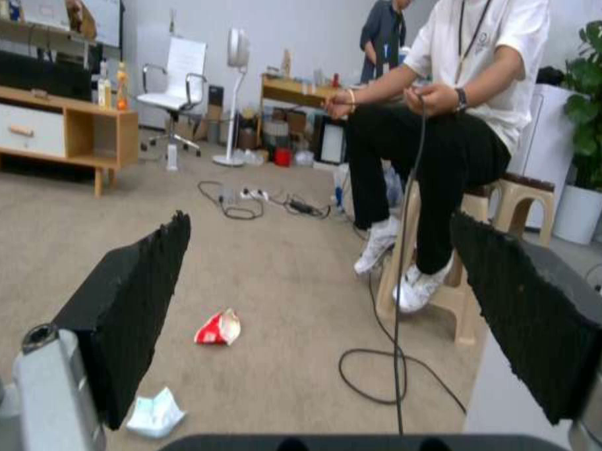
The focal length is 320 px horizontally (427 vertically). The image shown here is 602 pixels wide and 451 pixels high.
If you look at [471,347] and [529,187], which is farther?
[529,187]

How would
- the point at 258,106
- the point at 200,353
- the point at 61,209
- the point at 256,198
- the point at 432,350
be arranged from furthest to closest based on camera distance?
the point at 258,106
the point at 256,198
the point at 61,209
the point at 432,350
the point at 200,353

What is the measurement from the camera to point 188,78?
123.73 inches

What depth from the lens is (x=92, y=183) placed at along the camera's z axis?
206.2 cm

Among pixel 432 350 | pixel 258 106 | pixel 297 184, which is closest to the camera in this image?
pixel 432 350

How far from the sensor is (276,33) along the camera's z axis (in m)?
4.568

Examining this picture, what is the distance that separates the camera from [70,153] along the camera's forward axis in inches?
71.78

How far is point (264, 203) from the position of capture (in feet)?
7.842

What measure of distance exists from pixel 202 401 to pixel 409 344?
742mm

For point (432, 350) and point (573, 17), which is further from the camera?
point (573, 17)

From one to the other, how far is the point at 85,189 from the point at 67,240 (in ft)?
2.250

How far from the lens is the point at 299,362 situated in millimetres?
994

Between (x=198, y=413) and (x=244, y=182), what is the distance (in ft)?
6.928

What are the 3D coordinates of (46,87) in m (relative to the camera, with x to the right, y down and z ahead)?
(-1.546, -0.632, 1.926)

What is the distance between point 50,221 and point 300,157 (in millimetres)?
2803

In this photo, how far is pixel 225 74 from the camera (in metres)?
4.591

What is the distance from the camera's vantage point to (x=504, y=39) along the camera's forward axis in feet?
3.303

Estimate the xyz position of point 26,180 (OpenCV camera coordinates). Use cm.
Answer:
(-163.6, -20.1, 188.9)

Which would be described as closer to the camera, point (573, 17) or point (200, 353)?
point (200, 353)

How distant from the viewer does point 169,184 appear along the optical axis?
7.722ft

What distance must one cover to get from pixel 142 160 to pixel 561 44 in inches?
164.09

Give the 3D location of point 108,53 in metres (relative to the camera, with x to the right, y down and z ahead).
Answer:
(-2.584, -1.742, 4.266)

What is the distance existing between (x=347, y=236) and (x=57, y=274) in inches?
58.90
